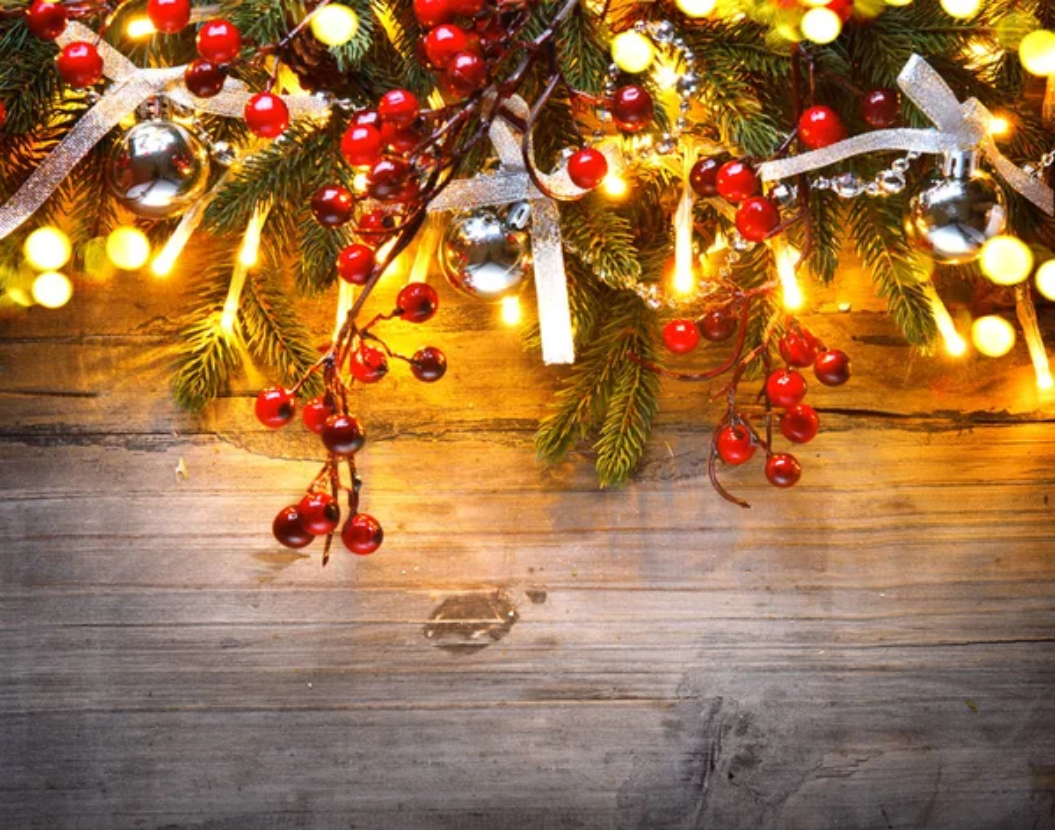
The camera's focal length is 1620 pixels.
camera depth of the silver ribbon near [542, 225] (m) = 0.51
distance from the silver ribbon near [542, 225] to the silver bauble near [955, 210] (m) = 0.13
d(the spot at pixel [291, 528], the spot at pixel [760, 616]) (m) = 0.18
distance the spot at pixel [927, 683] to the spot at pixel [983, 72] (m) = 0.22
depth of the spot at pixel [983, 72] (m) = 0.53
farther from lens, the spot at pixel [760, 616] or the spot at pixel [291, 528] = spot at pixel [760, 616]
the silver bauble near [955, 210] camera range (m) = 0.49
